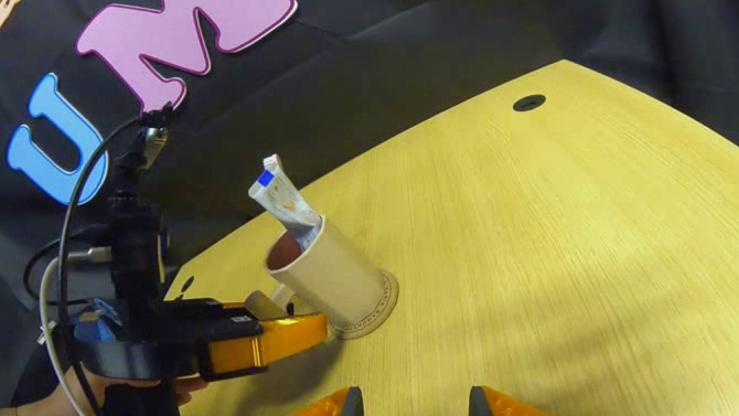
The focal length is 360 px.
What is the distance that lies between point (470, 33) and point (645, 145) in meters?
0.362

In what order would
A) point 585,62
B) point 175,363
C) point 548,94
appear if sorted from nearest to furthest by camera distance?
point 175,363 < point 548,94 < point 585,62

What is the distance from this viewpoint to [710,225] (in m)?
0.176

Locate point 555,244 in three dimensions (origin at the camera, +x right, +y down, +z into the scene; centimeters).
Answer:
(15.8, 3.3, 27.0)

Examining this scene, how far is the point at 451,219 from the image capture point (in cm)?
38.5

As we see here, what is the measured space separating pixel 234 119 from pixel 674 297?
0.676m

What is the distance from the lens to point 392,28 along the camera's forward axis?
503mm

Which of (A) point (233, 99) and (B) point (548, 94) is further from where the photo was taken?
(A) point (233, 99)

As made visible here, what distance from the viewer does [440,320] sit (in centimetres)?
28.0

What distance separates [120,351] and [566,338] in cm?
29.8

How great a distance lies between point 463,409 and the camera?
0.655 feet

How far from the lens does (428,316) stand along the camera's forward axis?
293 millimetres

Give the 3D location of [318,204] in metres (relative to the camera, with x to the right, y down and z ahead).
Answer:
(-0.092, -0.008, 0.629)

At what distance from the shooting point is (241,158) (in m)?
0.662

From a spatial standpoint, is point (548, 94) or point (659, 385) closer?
point (659, 385)

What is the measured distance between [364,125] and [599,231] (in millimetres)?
477

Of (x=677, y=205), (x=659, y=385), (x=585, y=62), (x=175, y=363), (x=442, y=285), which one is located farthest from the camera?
(x=585, y=62)

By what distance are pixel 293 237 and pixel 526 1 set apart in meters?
0.551

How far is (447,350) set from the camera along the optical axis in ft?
0.825

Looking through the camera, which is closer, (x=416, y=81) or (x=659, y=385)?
(x=659, y=385)

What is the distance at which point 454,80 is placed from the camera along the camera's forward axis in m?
0.573

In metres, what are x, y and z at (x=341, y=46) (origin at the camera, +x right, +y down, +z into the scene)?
(-0.052, -0.299, 0.523)

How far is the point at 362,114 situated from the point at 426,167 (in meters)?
0.193
